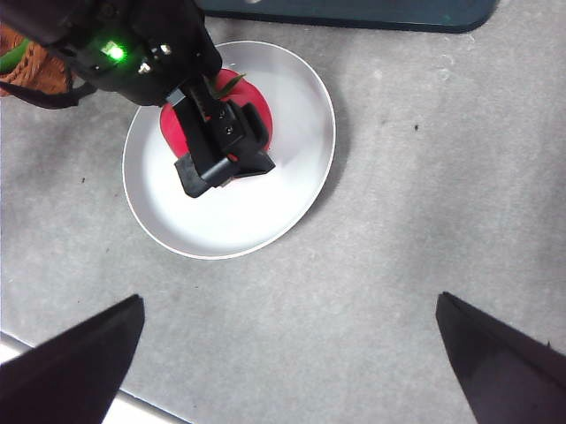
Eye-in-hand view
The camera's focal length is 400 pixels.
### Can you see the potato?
No.

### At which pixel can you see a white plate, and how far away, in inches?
(292, 185), 12.2 inches

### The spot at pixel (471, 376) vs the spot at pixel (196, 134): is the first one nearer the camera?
Yes.

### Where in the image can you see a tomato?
(252, 94)

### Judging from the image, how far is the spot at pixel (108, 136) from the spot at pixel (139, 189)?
Approximately 3.2 inches.

